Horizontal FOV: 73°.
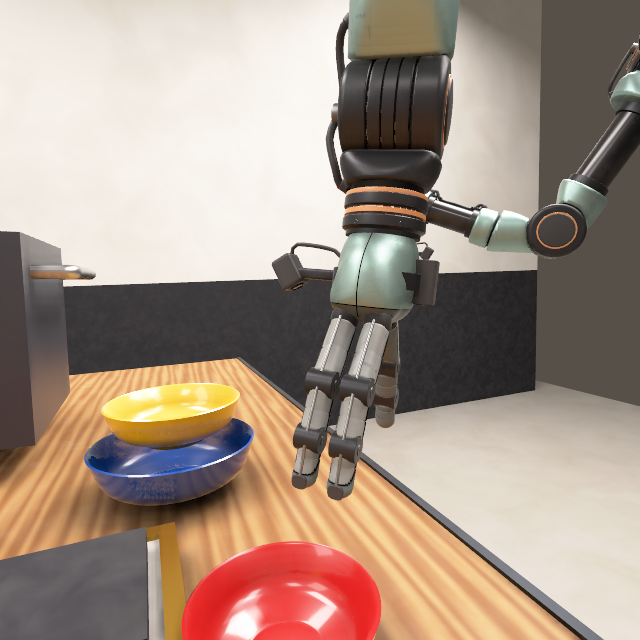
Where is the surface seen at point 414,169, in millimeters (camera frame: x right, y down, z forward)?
(62, -98, 283)

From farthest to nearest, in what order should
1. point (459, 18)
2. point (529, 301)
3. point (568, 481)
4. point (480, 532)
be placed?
point (529, 301) → point (459, 18) → point (568, 481) → point (480, 532)

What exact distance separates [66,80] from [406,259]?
9.560 ft

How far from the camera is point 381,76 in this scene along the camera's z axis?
0.279 m

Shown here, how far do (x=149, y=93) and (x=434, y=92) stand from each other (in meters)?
2.846

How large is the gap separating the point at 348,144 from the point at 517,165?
13.033ft

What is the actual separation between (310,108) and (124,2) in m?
1.226

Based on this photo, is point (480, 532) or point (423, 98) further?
point (480, 532)

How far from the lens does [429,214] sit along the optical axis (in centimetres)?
87.7

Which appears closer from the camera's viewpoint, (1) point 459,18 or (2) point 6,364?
(2) point 6,364

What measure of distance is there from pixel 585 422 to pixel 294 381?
2111 millimetres

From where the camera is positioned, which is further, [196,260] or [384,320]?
[196,260]

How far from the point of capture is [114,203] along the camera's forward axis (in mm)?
2576

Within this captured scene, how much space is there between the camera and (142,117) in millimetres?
2595

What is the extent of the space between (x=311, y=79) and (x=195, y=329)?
1.867m

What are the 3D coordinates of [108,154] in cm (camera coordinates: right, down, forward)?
(-123.8, -96.9, 254.4)

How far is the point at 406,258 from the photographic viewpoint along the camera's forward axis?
0.291m

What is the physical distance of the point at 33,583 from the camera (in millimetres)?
315

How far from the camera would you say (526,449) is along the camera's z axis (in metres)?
2.689

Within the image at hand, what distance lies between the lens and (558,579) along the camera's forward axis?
155.7 cm

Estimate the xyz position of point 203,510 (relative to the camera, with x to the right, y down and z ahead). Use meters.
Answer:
(-0.132, 0.216, 0.493)

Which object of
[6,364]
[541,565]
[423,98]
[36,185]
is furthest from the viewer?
[36,185]

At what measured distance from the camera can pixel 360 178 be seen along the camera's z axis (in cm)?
29.3
